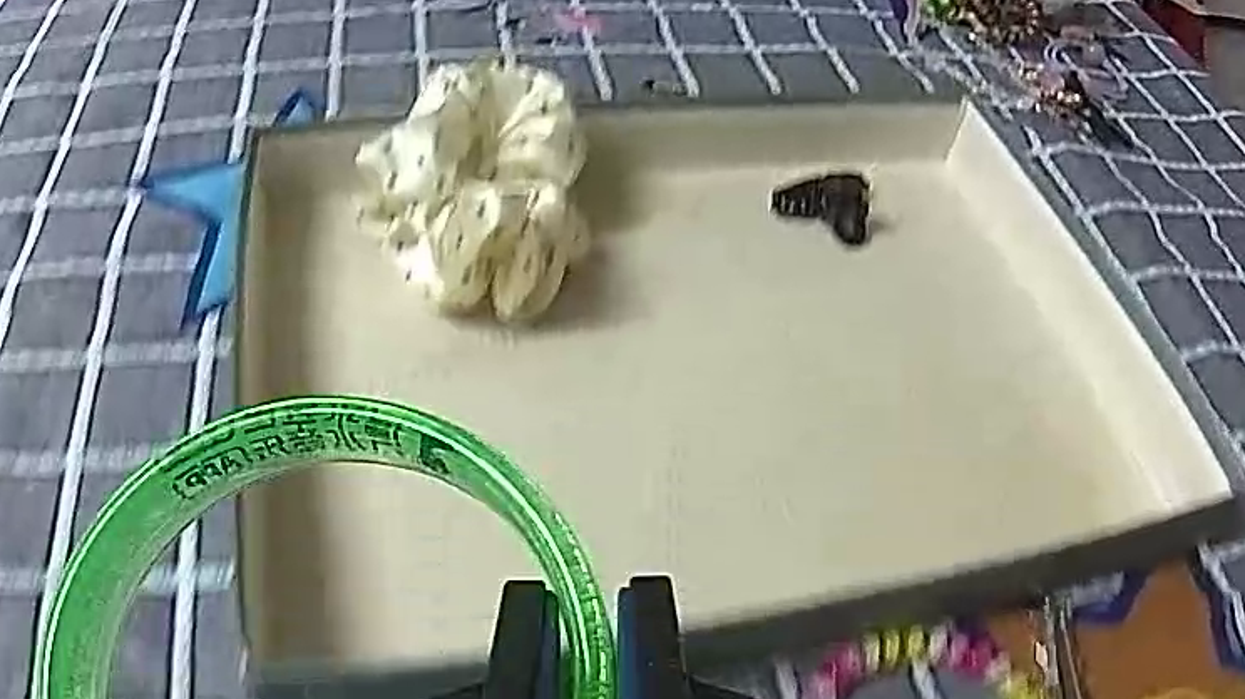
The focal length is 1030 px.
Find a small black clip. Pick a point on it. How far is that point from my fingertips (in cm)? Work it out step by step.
Where the fingertips would meet: pixel (589, 613), depth ≈ 13.1 cm
Small black clip: pixel (827, 206), depth ≈ 37.4 cm
Forward = object depth − fingertip depth = 37.4 − 13.1 = 24.3 cm
Right of the fingertips ≈ 8.8 cm
Down from the fingertips ≈ -8.6 cm
Distance = √(forward² + right² + down²) = √(24.3² + 8.8² + (-8.6)²) = 27.2 cm
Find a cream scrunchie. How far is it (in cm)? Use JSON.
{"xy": [489, 189], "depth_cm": 30.9}
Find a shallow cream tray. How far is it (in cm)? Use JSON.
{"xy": [1167, 373], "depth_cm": 30.7}
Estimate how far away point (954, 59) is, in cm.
49.0
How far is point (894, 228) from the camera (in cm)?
38.6
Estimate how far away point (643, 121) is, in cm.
37.8
